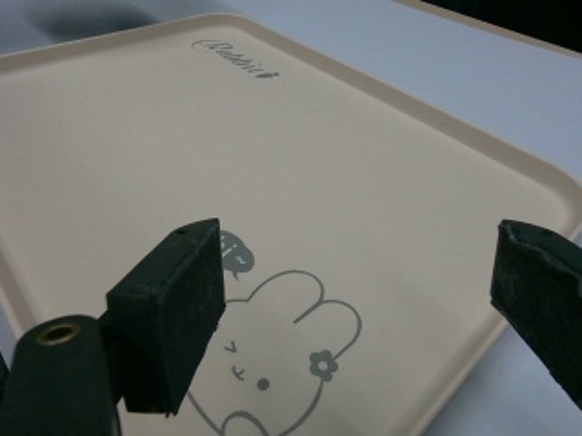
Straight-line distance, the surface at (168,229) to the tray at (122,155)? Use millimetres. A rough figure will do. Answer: Around 75 millimetres.
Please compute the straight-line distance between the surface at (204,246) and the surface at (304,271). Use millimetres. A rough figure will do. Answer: The distance is about 101 millimetres.
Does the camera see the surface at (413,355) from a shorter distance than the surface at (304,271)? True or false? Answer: true
